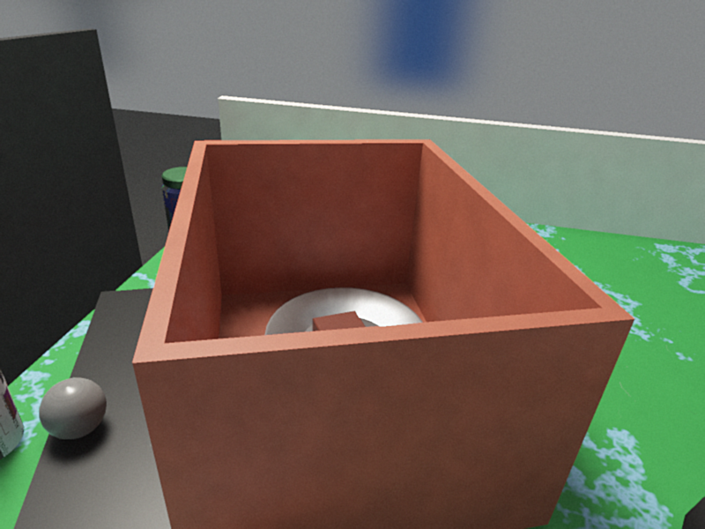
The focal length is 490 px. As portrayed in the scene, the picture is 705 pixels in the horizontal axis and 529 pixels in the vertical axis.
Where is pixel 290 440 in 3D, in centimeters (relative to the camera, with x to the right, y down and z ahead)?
(-3.9, 11.0, 30.4)

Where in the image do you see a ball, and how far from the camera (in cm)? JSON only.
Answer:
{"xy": [72, 408], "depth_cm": 44.4}

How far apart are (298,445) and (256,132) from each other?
2.585ft

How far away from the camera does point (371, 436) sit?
317 mm

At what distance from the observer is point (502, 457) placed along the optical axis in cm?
35.7

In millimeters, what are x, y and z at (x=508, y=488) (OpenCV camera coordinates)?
(122, 174, 379)

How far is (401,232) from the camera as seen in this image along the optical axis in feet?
2.277

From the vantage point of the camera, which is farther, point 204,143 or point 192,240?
point 204,143

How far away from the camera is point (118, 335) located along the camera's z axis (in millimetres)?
607

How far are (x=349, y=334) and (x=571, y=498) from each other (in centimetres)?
31.3

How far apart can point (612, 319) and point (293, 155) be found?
419 mm

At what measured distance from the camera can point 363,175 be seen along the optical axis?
639 mm

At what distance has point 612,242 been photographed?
910mm

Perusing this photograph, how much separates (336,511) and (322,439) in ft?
0.261

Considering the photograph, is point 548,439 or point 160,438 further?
point 548,439

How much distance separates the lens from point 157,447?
0.936 ft

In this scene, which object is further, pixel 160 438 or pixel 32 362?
pixel 32 362

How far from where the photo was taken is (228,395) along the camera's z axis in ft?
0.904
